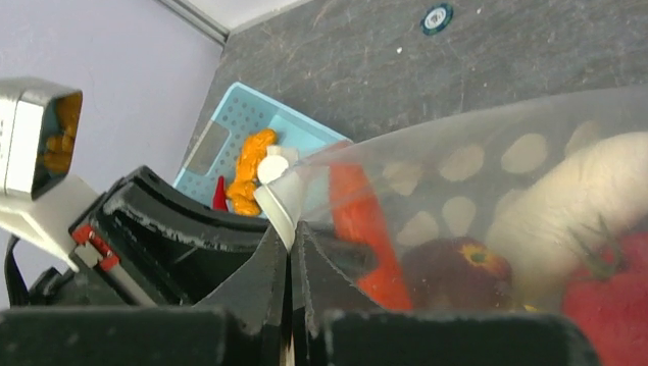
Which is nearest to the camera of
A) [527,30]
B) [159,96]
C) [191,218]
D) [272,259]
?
[272,259]

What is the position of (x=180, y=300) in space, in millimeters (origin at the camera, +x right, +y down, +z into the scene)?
(-60, 49, 180)

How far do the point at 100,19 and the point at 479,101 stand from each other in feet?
2.302

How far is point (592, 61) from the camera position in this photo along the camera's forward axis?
0.375 meters

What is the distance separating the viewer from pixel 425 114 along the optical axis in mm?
472

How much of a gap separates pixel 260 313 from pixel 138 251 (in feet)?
0.386

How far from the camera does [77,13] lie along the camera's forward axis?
758mm

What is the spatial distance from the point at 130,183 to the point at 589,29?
0.391 metres

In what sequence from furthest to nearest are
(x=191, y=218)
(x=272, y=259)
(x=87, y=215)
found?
(x=191, y=218) → (x=87, y=215) → (x=272, y=259)

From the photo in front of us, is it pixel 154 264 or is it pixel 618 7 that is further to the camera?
pixel 618 7

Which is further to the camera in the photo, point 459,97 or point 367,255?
point 459,97

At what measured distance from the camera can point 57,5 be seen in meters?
0.737

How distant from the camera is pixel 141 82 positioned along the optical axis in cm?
84.6

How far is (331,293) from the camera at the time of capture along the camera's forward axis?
3.45 inches

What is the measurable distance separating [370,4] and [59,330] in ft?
2.097

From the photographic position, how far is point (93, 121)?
0.785 m

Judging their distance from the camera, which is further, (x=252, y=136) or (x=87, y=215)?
(x=252, y=136)

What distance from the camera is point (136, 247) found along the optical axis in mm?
174

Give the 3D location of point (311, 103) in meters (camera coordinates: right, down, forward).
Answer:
(-0.018, -0.111, 0.616)

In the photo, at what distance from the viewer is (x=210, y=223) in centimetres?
20.6

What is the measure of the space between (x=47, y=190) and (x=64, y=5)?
0.743m

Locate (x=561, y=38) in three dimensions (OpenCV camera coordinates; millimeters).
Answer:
(209, -128, 401)

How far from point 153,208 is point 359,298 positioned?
122 mm
